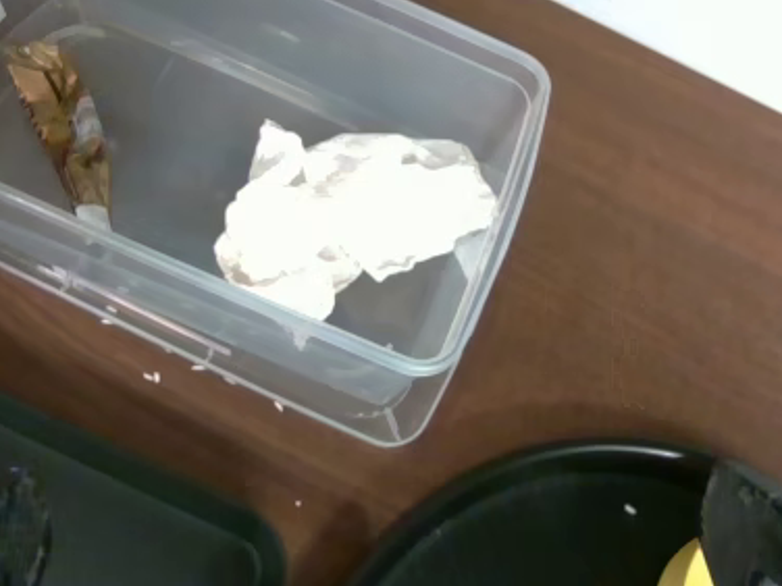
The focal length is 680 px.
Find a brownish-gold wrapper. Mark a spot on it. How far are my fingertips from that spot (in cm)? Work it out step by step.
Where the fingertips would meet: pixel (374, 502), depth: about 9.5 cm
Brownish-gold wrapper: pixel (53, 94), depth: about 38.6 cm
Forward = object depth - fingertip depth = 38.6 - 9.5 = 29.1 cm
Right of the fingertips: about -18.7 cm
Down from the fingertips: about -13.1 cm
Distance = sqrt(forward^2 + right^2 + down^2) = sqrt(29.1^2 + (-18.7)^2 + (-13.1)^2) = 37.0 cm
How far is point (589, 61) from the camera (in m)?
0.510
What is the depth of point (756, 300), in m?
0.438
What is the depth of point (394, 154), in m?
0.356
